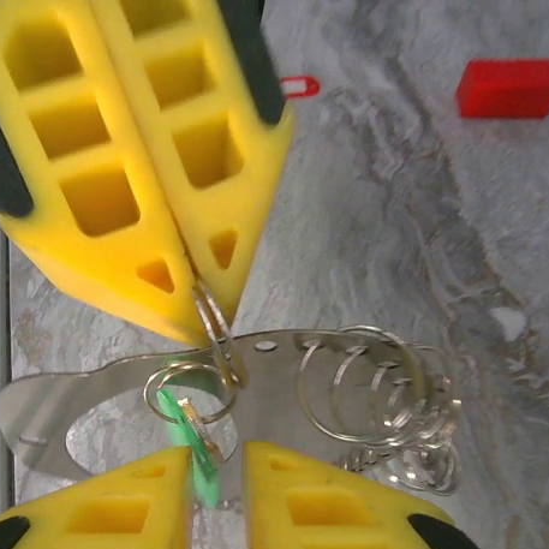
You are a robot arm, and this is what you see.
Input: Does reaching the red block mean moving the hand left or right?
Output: Right.
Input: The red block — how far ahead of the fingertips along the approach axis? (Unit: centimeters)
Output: 28.6 cm.
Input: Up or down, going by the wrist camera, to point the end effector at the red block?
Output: Up.
